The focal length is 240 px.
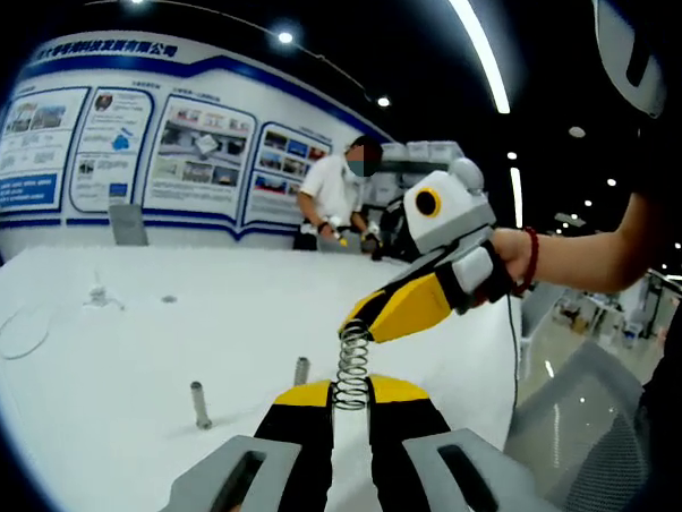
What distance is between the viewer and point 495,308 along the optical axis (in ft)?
2.846

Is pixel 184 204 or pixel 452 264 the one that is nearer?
pixel 452 264

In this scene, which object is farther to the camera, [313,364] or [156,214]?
[156,214]

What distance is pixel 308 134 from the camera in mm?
2544

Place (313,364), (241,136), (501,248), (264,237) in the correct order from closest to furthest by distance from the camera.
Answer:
(501,248)
(313,364)
(241,136)
(264,237)

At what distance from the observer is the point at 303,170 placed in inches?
103.88

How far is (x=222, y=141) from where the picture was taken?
6.124 feet

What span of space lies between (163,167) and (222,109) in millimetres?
763

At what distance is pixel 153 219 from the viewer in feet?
5.219

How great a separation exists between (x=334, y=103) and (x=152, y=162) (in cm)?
225.4

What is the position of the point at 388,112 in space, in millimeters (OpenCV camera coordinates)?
(773, -2399, 3444)

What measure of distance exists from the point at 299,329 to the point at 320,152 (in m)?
2.695

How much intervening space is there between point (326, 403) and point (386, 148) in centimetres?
303.3

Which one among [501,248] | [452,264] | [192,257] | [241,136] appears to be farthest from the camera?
[241,136]

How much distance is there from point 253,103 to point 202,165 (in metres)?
0.817

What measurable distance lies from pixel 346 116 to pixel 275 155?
1235 millimetres

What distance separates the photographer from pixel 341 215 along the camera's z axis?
5.471 ft

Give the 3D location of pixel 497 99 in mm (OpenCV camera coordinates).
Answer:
(1812, -1860, 1901)

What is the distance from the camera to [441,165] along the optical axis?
2.299 meters

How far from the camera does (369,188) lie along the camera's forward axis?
3.119 m

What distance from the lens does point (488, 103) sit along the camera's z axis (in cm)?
230.1

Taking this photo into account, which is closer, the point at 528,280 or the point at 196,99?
the point at 528,280

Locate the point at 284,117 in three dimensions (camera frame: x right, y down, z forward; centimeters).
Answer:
(-60.9, -151.5, 225.3)
